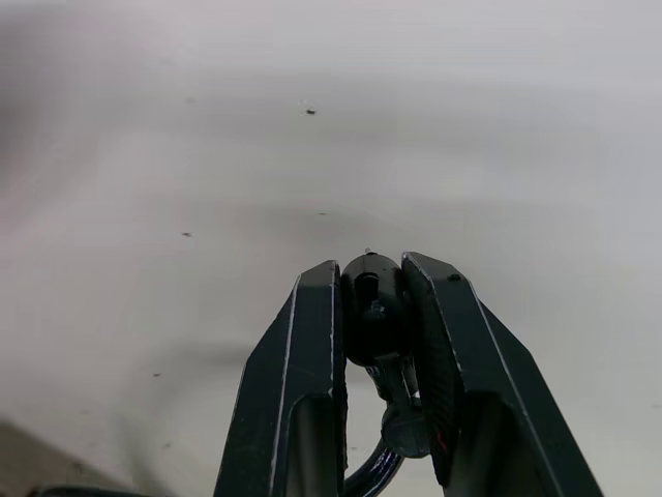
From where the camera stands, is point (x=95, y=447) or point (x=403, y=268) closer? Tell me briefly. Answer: Point (x=95, y=447) and point (x=403, y=268) differ in depth, and the closer of them is point (x=403, y=268).
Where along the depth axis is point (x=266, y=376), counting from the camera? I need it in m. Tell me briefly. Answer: Seen from the camera, point (x=266, y=376) lies at a depth of 0.063 m.
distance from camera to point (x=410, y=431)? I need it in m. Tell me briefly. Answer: Along the camera's viewing axis, point (x=410, y=431) is 0.083 m out.
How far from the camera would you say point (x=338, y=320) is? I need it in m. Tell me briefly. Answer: Measured from the camera, point (x=338, y=320) is 0.072 m away.
